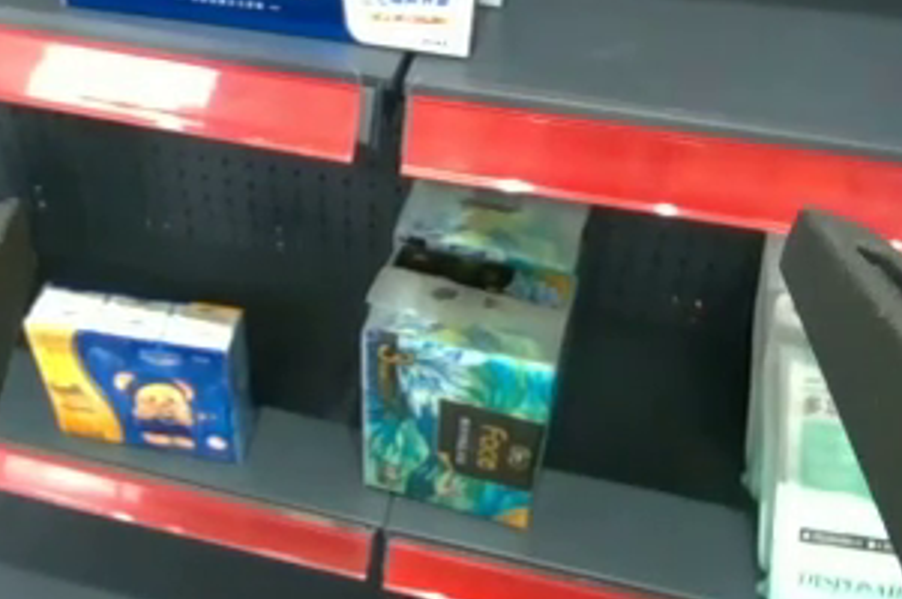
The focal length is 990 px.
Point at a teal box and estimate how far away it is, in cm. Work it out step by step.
Position in the image: (456, 342)
Edge pixels: (363, 375), (550, 418)
Size in the image = √((550 − 363)² + (418 − 375)²) = 192 px
Real size ≈ 13.1 cm
Depth = focal length × real size ÷ size in the image = 990 × 13.1 ÷ 192 = 67.5 cm
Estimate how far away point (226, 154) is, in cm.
93.8
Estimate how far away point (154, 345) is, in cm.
72.0
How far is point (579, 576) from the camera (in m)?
0.730
